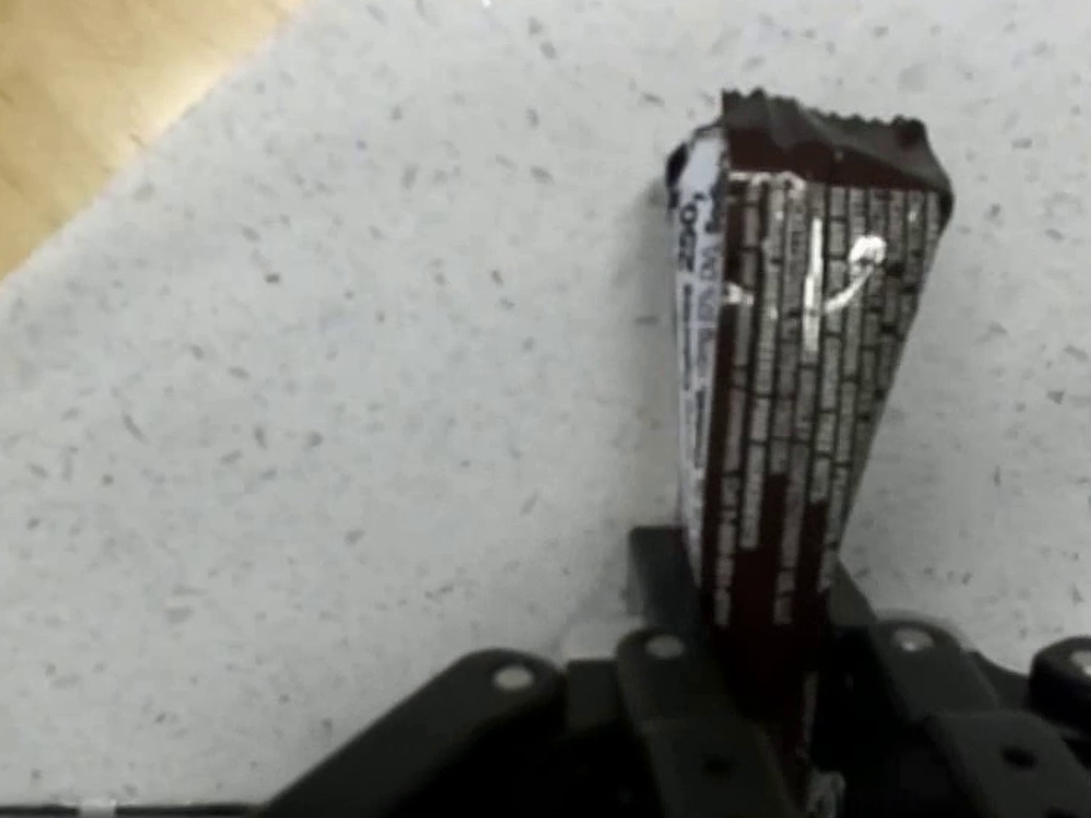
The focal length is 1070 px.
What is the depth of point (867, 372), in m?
0.127
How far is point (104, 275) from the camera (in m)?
0.157
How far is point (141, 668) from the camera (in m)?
0.176
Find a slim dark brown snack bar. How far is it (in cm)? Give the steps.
Position in the image: (808, 191)
Edge pixels: (692, 562), (832, 115)
Apparent span = √((832 − 692)² + (562 − 115)²) = 468 px
Actual span ≈ 5.7 cm
Distance = focal length × actual span / apparent span = 1070 × 5.7 / 468 = 13.0 cm
